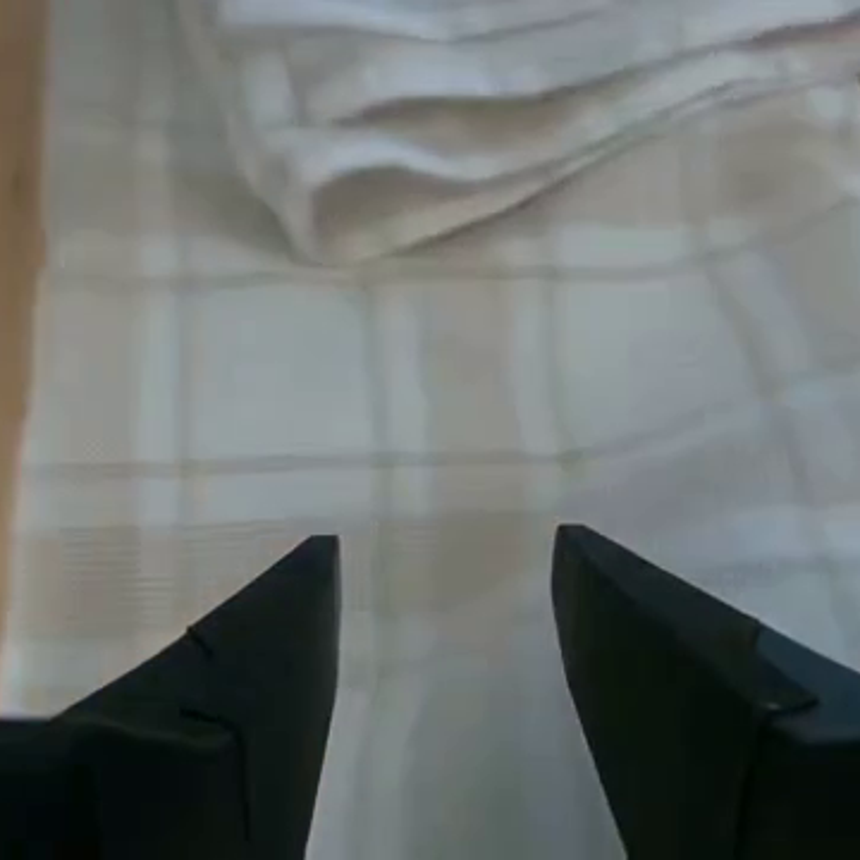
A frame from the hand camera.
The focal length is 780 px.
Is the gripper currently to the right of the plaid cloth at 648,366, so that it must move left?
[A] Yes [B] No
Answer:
B
